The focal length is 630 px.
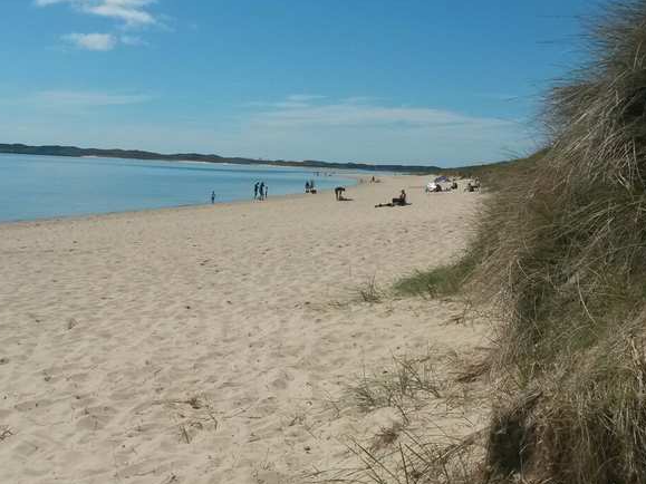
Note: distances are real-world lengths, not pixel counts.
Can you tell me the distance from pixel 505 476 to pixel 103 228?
21738 mm

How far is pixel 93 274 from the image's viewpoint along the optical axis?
10628mm

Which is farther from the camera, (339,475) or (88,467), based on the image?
(88,467)

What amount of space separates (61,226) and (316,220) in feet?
32.4

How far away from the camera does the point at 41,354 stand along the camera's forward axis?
589 centimetres

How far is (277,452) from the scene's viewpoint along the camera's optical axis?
3647mm

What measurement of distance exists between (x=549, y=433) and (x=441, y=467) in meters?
0.57

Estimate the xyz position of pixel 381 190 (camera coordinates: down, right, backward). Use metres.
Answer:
(-4.61, 5.15, -55.43)

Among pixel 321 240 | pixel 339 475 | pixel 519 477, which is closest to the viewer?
pixel 519 477

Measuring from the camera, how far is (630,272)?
301cm

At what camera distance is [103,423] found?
169 inches

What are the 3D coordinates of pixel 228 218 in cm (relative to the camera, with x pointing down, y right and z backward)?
(-101, -397, -2618)

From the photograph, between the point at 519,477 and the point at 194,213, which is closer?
the point at 519,477

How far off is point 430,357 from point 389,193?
4265cm

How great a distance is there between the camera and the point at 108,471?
11.9 ft

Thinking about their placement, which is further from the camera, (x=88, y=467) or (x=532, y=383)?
(x=88, y=467)

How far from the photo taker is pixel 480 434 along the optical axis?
8.85 ft

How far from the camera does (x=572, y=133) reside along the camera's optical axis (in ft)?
12.9

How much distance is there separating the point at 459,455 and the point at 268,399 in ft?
6.99

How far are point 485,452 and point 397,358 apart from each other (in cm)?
238

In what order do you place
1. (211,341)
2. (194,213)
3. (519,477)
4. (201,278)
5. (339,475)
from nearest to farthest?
(519,477)
(339,475)
(211,341)
(201,278)
(194,213)

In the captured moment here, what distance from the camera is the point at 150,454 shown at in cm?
378

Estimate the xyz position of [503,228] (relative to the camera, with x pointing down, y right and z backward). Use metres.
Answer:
(-0.10, 1.35, -4.69)
